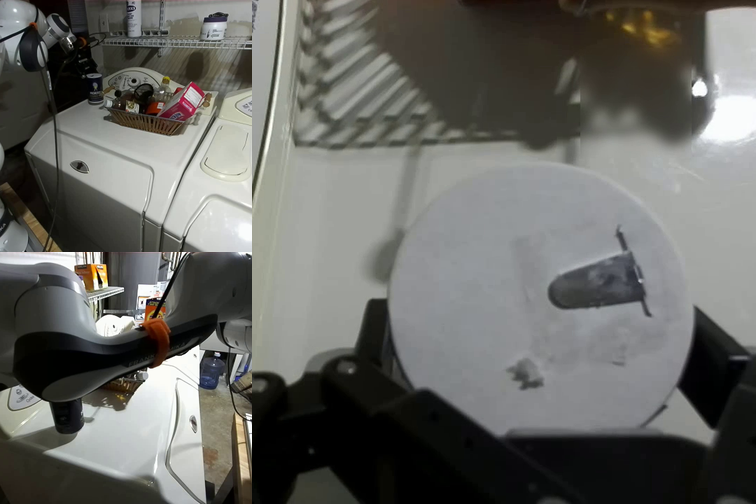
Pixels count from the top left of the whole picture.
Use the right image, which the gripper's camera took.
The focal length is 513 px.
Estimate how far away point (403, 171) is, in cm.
33.8
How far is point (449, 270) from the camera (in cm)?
15.2
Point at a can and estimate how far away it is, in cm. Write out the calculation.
Location: (533, 290)
Opposite edges: (388, 305), (687, 290)
Apparent size = √((687 − 388)² + (305 − 290)²) = 299 px
Actual size ≈ 8.4 cm
Distance from the camera = focal length × actual size ÷ apparent size = 513 × 8.4 ÷ 299 = 14.4 cm
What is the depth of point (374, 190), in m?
0.336
